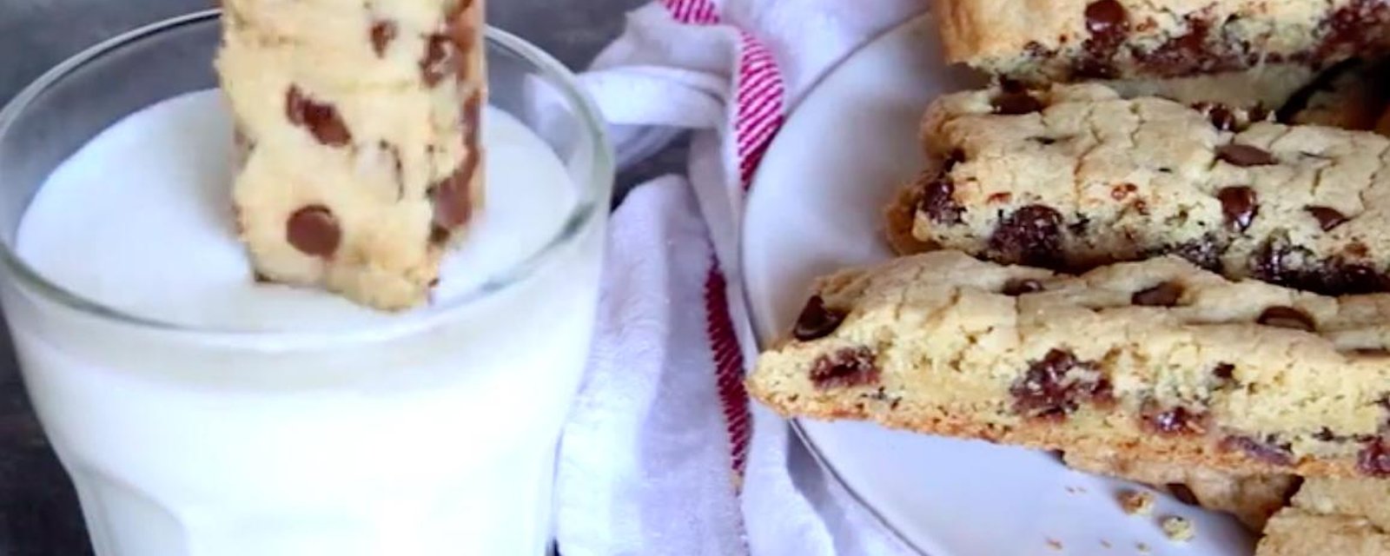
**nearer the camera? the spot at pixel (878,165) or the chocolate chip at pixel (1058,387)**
the chocolate chip at pixel (1058,387)

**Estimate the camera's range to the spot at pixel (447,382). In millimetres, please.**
385 mm

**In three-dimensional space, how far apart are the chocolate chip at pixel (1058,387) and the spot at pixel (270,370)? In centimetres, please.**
11.0 cm

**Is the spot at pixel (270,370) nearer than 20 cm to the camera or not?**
nope

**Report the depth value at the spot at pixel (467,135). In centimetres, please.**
38.0 cm

